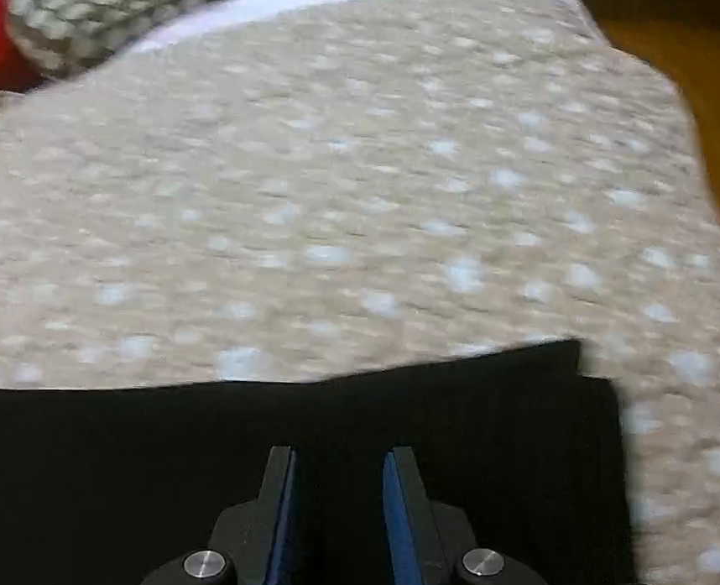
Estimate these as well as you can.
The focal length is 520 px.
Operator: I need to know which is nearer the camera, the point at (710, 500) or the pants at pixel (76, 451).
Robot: point at (710, 500)
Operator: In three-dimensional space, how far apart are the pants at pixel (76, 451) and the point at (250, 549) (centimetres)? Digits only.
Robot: 11
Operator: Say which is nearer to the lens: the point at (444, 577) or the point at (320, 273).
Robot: point at (444, 577)
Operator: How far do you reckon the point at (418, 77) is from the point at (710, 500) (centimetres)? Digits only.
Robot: 31
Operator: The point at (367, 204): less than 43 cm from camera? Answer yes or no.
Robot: Yes.
